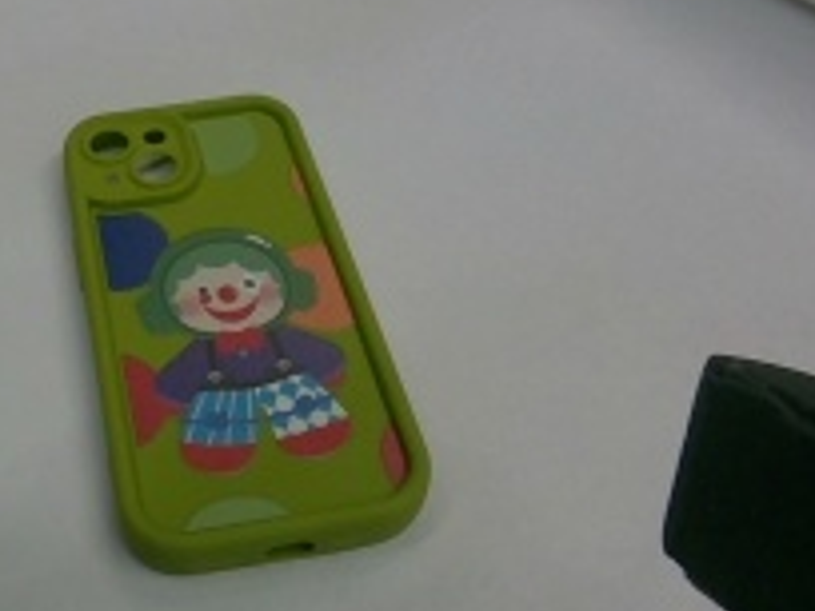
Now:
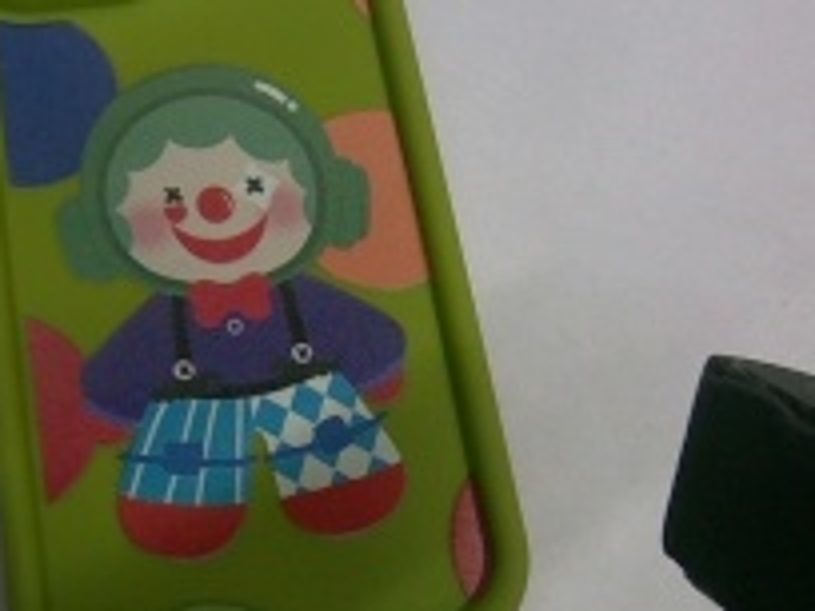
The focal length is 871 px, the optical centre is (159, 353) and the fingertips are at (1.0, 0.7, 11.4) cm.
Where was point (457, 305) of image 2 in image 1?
[372, 334]
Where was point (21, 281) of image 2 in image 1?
[118, 337]
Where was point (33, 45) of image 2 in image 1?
[120, 225]
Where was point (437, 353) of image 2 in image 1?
[363, 359]
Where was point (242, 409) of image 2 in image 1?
[250, 394]
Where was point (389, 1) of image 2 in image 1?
[319, 195]
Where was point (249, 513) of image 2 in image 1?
[258, 447]
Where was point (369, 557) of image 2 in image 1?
[333, 467]
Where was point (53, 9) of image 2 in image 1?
[131, 207]
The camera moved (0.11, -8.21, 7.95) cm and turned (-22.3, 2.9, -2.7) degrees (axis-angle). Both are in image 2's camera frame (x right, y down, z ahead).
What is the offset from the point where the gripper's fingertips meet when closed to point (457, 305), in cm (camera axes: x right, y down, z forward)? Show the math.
Same point in image 1: (372, 334)
Lens distortion: small
With the camera's turn undone = (372, 334) rotated by (22.3, -2.9, 2.7) degrees = (351, -14)
Disparity in y = -14 - 305 = -319 px
Pixels from centre = -14 - 353 = -367 px
Depth = (focal length * move down - pixels from centre * move ahead) / disparity = (871 * (-8.21) - (-367) * 7.95) / (-319) = (-7150.91 - (-2917.65)) / (-319) = -4233.26 / (-319) = 13.3 cm
Right of the camera = (x - centre x) * depth / focal length = (457 - 159) * 13.3 / 871 = 4.6 cm
Down from the camera = (y - centre y) * depth / focal length = (305 - 353) * 13.3 / 871 = -0.7 cm
From the fingertips = (right, down, depth) - fingertips = (4.6, -0.7, 13.3) - (1.0, 0.7, 11.4) = (3.6, -1.4, 1.9) cm
If I closed now, would that point be between the fingertips? no
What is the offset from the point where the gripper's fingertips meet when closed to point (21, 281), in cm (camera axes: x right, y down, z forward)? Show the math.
Same point in image 1: (118, 337)
Lens distortion: small
With the camera's turn undone = (118, 337) rotated by (22.3, -2.9, 2.7) degrees = (77, -27)
Disparity in y = -27 - 281 = -308 px
Pixels from centre = -27 - 353 = -380 px
Depth = (focal length * move down - pixels from centre * move ahead) / disparity = (871 * (-8.21) - (-380) * 7.95) / (-308) = (-7150.91 - (-3021)) / (-308) = -4129.91 / (-308) = 13.4 cm
Right of the camera = (x - centre x) * depth / focal length = (21 - 159) * 13.4 / 871 = -2.1 cm
Down from the camera = (y - centre y) * depth / focal length = (281 - 353) * 13.4 / 871 = -1.1 cm
From the fingertips = (right, down, depth) - fingertips = (-2.1, -1.1, 13.4) - (1.0, 0.7, 11.4) = (-3.1, -1.8, 2.0) cm
If I closed now, would that point be between the fingertips? no
